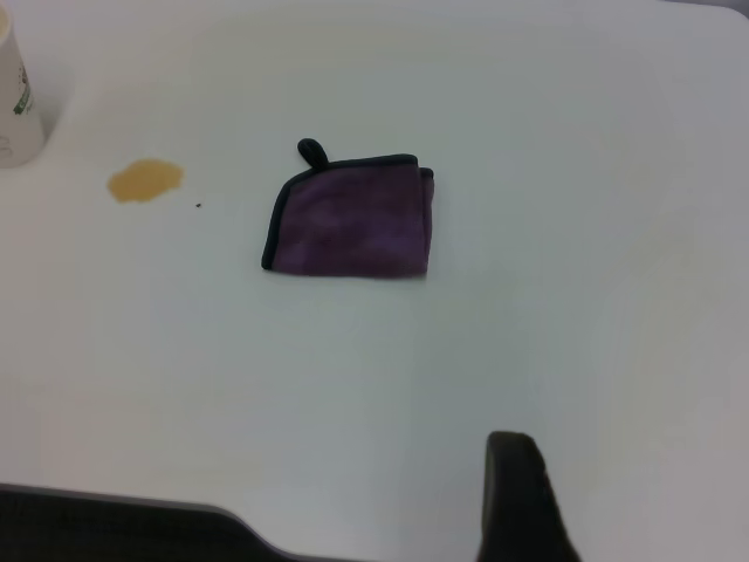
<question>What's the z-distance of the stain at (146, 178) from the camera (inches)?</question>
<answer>~24.1 inches.</answer>
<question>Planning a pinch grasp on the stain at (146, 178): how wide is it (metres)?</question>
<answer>~0.057 metres.</answer>
